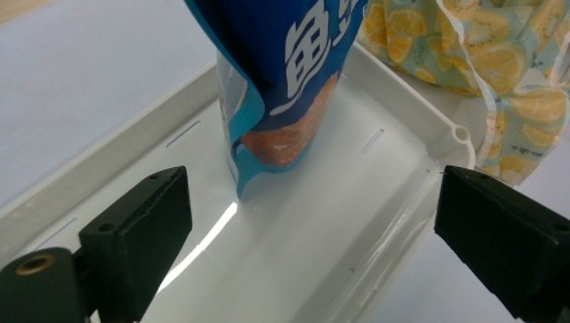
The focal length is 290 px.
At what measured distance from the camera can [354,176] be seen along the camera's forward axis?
25.5 cm

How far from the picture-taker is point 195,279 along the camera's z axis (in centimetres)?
21.1

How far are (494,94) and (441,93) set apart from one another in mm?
78

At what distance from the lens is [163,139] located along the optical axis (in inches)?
9.47

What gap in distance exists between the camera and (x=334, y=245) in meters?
0.234

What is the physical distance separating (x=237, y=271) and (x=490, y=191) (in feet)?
0.601

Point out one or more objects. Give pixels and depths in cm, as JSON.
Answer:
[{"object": "tray floor", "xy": [296, 236], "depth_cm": 23.2}]

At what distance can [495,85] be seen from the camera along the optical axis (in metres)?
0.244

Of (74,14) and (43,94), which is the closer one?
(43,94)

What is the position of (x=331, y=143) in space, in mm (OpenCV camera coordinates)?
(41, -17, 263)

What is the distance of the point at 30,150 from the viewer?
0.741 ft

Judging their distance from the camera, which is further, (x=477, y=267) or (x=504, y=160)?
(x=504, y=160)

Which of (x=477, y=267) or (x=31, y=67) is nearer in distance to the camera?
(x=477, y=267)

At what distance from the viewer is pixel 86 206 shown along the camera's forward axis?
0.216m

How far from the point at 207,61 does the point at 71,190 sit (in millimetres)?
155

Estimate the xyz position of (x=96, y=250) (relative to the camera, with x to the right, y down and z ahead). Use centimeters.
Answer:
(-4.0, 1.9, 6.1)

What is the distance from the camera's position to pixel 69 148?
0.230m

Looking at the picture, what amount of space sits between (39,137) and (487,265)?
295mm
